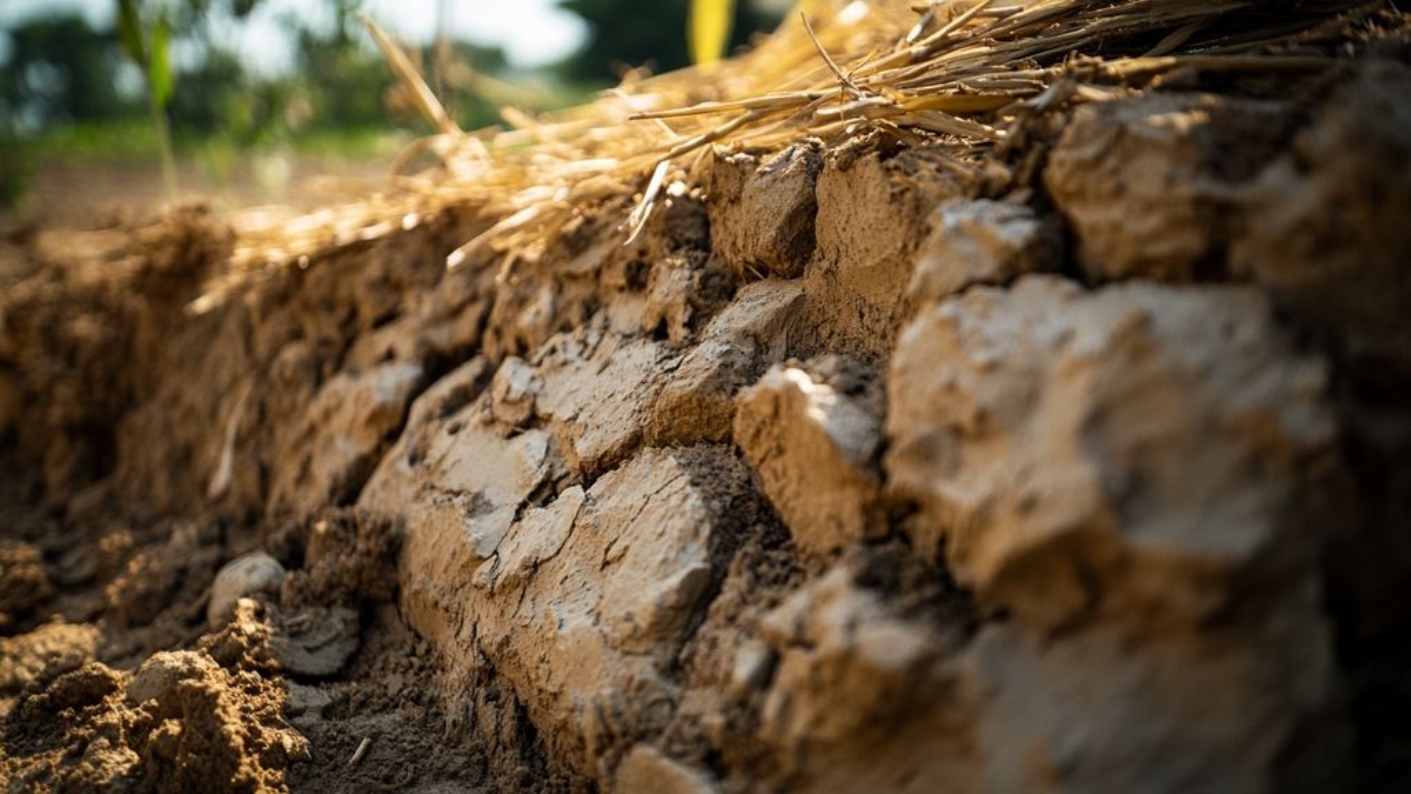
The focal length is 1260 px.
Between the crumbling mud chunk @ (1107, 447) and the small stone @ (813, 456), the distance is 10.8 centimeters.
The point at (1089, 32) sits 50.0 centimeters from the camera.
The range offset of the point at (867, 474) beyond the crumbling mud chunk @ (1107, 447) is 5.5 centimeters.
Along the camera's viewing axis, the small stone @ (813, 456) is 43.9 centimeters out.
